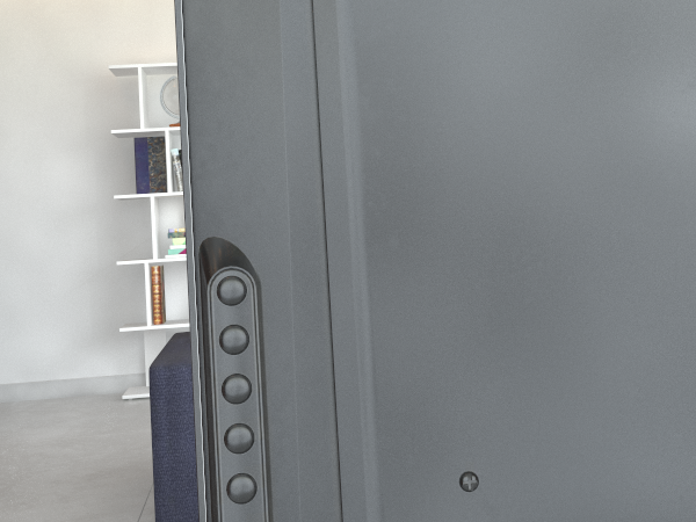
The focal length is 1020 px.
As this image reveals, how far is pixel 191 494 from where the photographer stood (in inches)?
118

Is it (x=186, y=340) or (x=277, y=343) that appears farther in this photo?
(x=186, y=340)

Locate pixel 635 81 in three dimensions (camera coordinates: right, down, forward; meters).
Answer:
(0.13, -0.08, 0.45)

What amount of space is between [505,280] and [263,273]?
0.34ft

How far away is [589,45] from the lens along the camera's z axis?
17.6 inches

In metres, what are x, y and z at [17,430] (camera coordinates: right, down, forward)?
(-1.54, 0.79, 4.97)

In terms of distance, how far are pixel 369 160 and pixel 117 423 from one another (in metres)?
4.73

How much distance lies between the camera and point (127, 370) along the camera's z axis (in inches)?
234

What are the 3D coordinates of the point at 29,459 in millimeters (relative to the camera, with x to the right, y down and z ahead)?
(-1284, 794, 4302)

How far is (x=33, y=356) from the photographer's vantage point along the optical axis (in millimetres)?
5904

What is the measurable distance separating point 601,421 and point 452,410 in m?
0.07

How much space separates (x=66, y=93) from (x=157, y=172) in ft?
2.46

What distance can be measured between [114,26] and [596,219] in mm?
5788

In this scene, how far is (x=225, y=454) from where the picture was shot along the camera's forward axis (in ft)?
1.48

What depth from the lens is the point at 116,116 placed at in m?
5.90

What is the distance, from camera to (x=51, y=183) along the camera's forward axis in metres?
5.88

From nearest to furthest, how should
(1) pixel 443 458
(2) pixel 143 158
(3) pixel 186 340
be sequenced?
(1) pixel 443 458 < (3) pixel 186 340 < (2) pixel 143 158

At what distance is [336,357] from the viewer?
0.45m

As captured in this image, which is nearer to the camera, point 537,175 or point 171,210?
point 537,175

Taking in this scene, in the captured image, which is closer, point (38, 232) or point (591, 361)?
point (591, 361)

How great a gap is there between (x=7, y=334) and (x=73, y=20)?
1.82 m

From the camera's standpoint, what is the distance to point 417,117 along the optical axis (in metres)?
0.44

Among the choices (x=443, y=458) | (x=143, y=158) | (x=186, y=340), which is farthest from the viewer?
(x=143, y=158)
